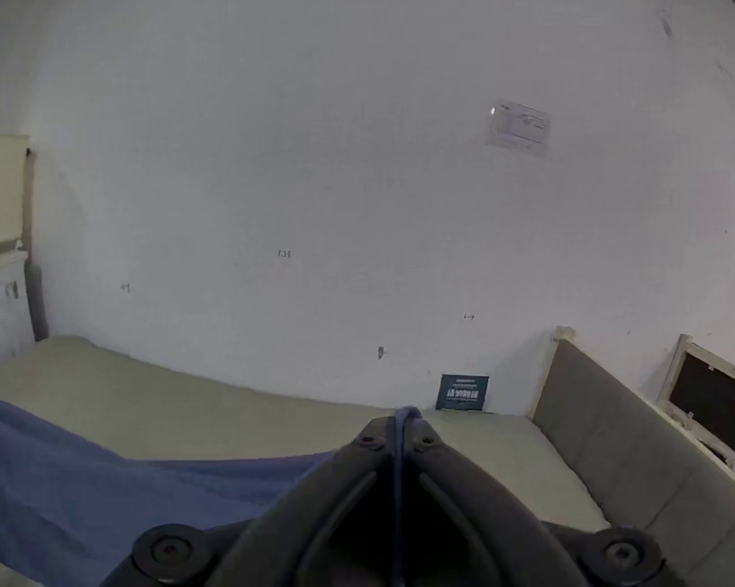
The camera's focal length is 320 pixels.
Q1. What depth would a depth sensor at the camera report for point (434, 277)?
[A] 0.595 metres
[B] 0.974 metres
[C] 0.363 metres
[D] 0.222 metres
A1. B

Q2. I'm trying to tell which is farther from the camera, point (630, 427) or point (546, 177).
[A] point (546, 177)
[B] point (630, 427)
A2. A

Q3. How far is point (630, 427) located from point (276, 117)?
[A] 2.918 metres
[B] 1.913 metres
[C] 0.822 metres
[D] 1.254 metres
A3. D

Q4. I'd like the distance from the camera to point (276, 117).
[A] 0.851 metres
[B] 1.627 metres
A4. A

